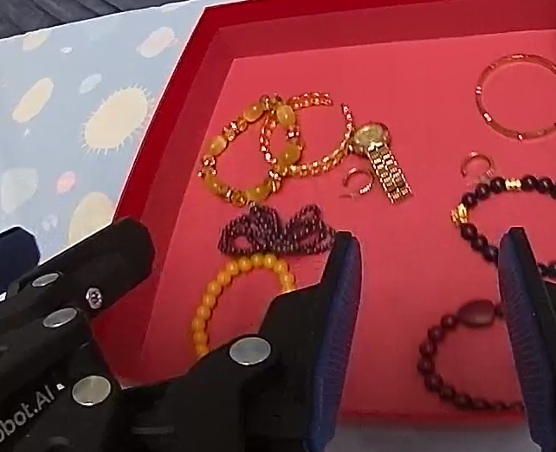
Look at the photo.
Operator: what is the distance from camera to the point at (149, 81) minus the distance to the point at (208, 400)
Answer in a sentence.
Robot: Relative to the camera, the point at (149, 81) is deeper than the point at (208, 400) by 33.1cm.
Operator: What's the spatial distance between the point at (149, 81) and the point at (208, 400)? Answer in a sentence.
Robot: The distance of the point at (149, 81) from the point at (208, 400) is about 36.9cm.
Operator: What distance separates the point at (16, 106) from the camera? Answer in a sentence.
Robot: The depth at the point at (16, 106) is 47.9cm.
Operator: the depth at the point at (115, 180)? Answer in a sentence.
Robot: The point at (115, 180) lies at roughly 36.4cm from the camera.
